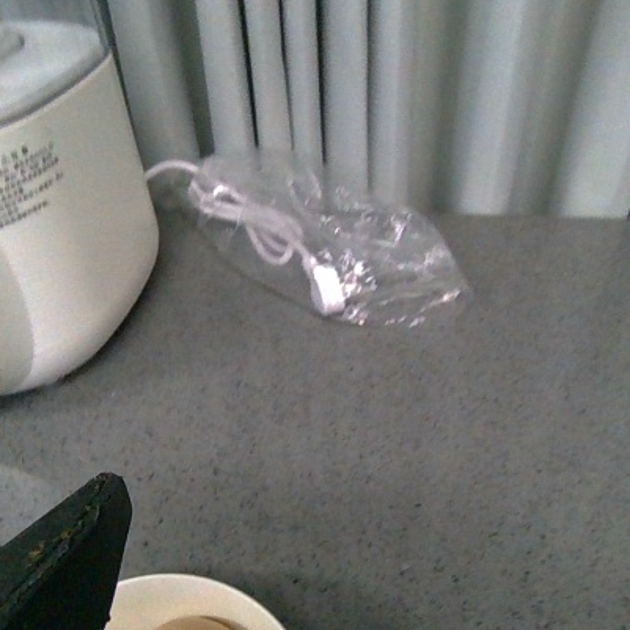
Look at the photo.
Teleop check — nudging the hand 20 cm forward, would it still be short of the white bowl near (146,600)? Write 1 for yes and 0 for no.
0
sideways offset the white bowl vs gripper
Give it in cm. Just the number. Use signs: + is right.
-7.4
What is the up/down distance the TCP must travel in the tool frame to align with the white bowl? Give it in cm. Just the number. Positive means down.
13.1
